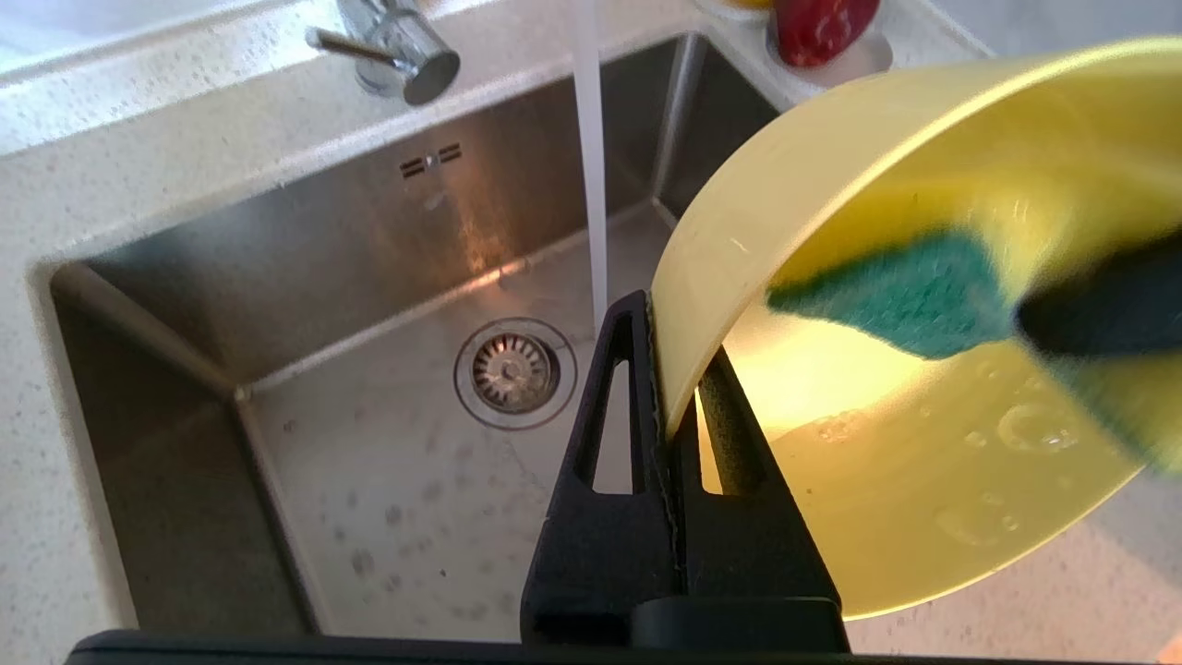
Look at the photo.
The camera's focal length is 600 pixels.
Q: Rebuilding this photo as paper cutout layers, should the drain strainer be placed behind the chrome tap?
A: yes
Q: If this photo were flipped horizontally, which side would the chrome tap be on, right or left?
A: right
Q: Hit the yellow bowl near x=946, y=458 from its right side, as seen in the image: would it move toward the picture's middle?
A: yes
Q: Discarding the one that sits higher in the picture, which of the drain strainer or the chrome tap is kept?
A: the drain strainer
